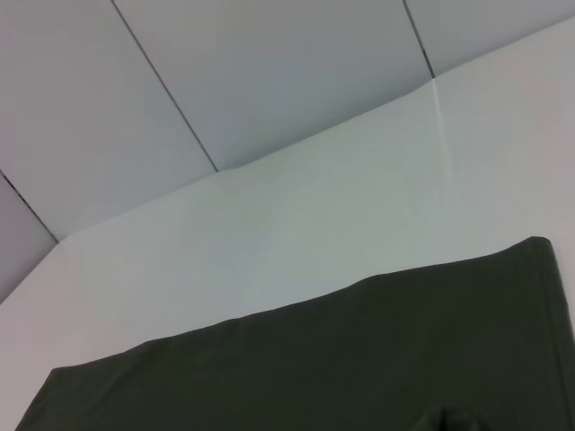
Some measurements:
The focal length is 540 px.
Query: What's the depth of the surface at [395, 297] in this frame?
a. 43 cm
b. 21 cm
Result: a
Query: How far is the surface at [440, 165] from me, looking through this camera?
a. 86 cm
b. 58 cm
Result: b
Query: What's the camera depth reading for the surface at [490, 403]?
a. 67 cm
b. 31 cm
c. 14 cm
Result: b
